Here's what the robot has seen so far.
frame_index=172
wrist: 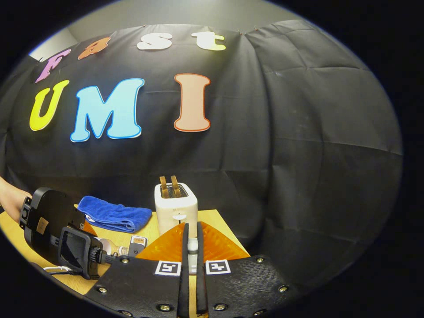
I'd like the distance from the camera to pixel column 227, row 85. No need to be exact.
24 inches.
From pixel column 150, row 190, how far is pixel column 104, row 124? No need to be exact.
15 inches.
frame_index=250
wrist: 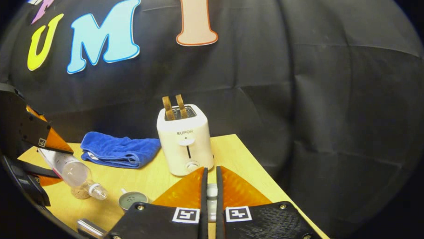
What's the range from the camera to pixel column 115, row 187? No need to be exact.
12 inches.
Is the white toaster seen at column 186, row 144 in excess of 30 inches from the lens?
Nope.
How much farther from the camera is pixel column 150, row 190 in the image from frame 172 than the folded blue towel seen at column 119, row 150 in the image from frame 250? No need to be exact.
4 inches.
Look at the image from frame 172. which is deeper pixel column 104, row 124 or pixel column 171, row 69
Pixel column 171, row 69.
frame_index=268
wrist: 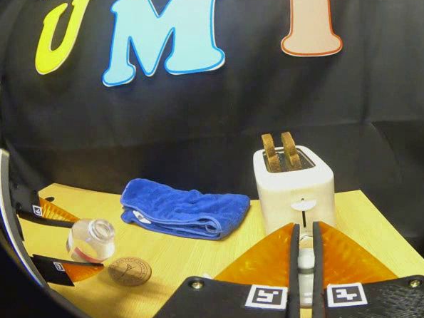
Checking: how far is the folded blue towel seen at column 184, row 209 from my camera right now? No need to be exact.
22 inches.
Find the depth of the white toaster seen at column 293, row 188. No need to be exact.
13 inches.
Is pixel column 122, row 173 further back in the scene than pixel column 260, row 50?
Yep.
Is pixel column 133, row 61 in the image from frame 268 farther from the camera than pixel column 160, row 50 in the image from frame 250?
Yep.
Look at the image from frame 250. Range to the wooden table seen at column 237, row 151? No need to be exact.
19 inches.
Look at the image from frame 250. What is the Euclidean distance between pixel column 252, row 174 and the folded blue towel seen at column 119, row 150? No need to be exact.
18 inches.
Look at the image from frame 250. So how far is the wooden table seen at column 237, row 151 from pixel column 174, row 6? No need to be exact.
26 inches.
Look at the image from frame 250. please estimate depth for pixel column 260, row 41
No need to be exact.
19 inches.
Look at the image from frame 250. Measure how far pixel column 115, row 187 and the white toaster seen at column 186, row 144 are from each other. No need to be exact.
10 inches.
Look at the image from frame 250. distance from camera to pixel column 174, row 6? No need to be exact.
16 inches.
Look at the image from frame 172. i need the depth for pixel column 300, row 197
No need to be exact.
17 inches.
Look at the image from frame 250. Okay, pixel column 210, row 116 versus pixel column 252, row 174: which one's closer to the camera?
Pixel column 252, row 174.
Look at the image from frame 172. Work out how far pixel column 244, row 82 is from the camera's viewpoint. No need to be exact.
24 inches.
